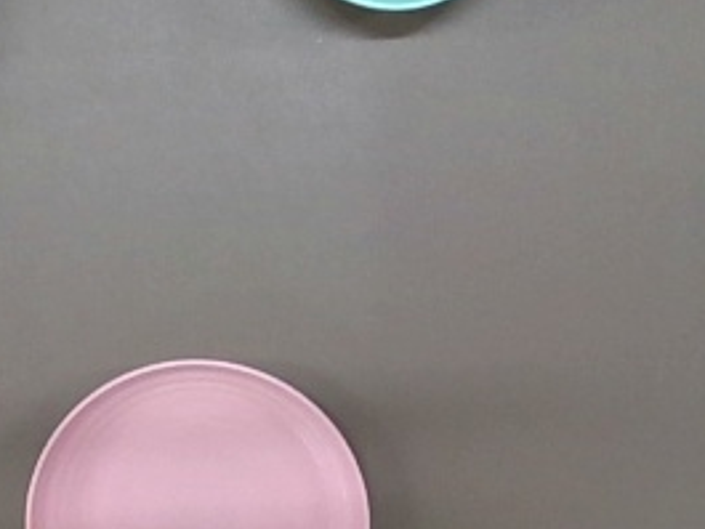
Operator: distance the spot at pixel [626, 144] and the spot at pixel [506, 293]
[cm] Answer in a sentence.
Robot: They're about 11 centimeters apart.
Operator: What's the depth of the spot at pixel [251, 522] in this frame, in cm? Answer in a sentence.
Robot: It's roughly 60 centimeters from the lens.
Operator: How far away from the viewer does the spot at pixel [91, 41] sit, in cm? Tell me briefly.
Robot: Roughly 57 centimeters.
Operator: Looking at this photo, what's the depth of the spot at pixel [626, 144], in cm? Answer in a sentence.
Robot: I'd say 61 centimeters.
Operator: how far away is the spot at pixel [83, 155] from the camera in this shot
[cm] Answer in a sentence.
Robot: I'd say 58 centimeters.
Operator: So how far away from us is the spot at pixel [538, 179] in this picture, in cm? Tell me briefly.
Robot: Looks like 61 centimeters.
Operator: How far into the scene is the spot at pixel [506, 293], counting from the camera, in cm? Answer in a sentence.
Robot: Its depth is about 61 centimeters.
Operator: How far is the spot at pixel [83, 155] from the spot at pixel [251, 522], in cm? Answer in a sentence.
Robot: That's roughly 23 centimeters.
